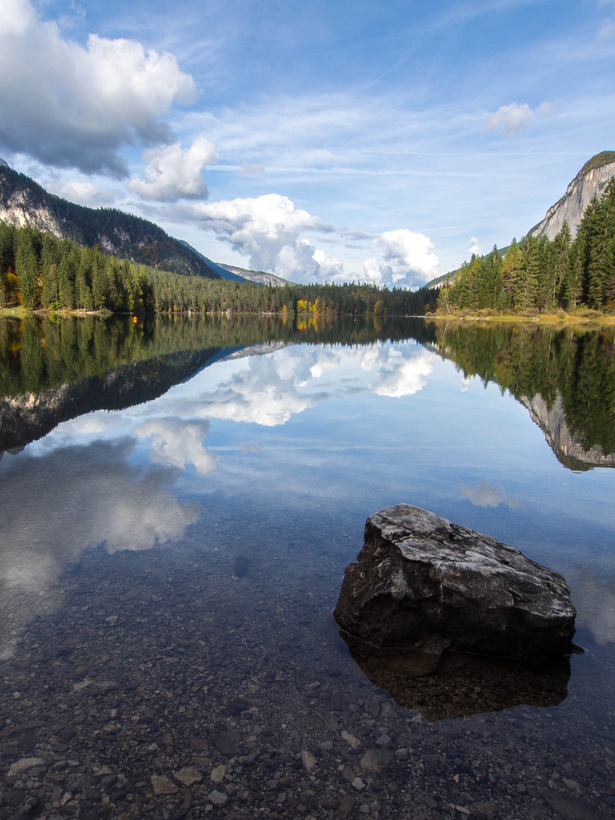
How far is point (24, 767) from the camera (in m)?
3.977
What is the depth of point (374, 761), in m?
4.172
